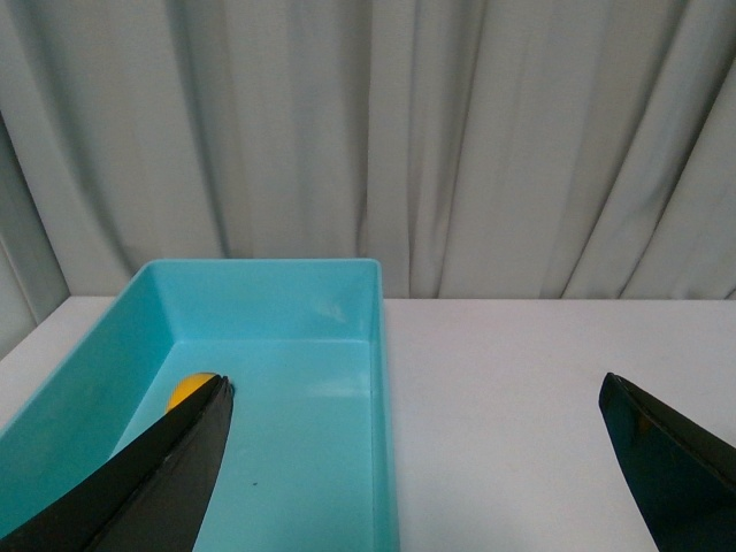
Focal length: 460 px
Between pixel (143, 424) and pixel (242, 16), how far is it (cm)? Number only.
36.1
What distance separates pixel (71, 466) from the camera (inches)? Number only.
13.0
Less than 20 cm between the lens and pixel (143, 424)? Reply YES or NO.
NO
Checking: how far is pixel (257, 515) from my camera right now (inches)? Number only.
13.1
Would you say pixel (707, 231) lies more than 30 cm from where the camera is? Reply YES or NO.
YES
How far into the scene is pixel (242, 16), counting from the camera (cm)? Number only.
37.8
